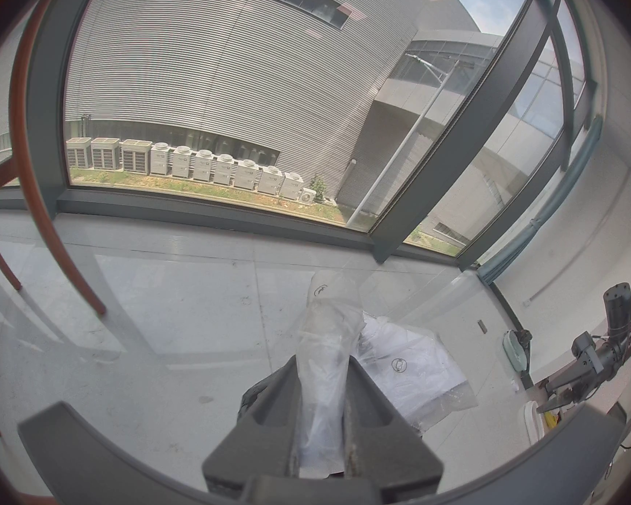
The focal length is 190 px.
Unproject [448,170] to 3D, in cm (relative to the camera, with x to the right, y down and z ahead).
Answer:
(56.8, -35.4, 67.3)

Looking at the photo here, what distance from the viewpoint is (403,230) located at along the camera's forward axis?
2.820ft

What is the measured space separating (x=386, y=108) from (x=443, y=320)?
1.07m

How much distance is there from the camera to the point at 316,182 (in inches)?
28.19

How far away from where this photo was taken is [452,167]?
65.7 cm

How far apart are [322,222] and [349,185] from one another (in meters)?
0.21

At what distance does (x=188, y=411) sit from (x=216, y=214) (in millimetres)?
578

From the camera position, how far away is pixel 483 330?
108.8 centimetres

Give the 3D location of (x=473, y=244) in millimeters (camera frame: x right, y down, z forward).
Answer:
(1633, -97, 1616)

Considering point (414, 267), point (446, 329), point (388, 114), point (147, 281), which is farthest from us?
point (414, 267)

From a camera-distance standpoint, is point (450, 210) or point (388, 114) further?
point (450, 210)

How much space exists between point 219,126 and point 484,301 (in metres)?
2.46

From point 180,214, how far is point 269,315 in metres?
0.44

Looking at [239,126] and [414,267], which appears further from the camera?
[414,267]

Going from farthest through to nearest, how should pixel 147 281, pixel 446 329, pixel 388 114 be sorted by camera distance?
pixel 446 329, pixel 388 114, pixel 147 281

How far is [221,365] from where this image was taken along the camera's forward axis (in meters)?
0.36

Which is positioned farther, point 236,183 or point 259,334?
point 236,183

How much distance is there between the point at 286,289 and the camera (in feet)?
1.98

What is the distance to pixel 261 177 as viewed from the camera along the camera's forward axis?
2.074 feet

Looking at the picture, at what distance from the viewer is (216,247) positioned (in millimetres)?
586

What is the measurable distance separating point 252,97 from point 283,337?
2.244 feet

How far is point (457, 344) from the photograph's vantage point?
0.82m

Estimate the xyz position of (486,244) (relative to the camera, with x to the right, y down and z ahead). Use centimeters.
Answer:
(172.1, -9.3, 150.8)
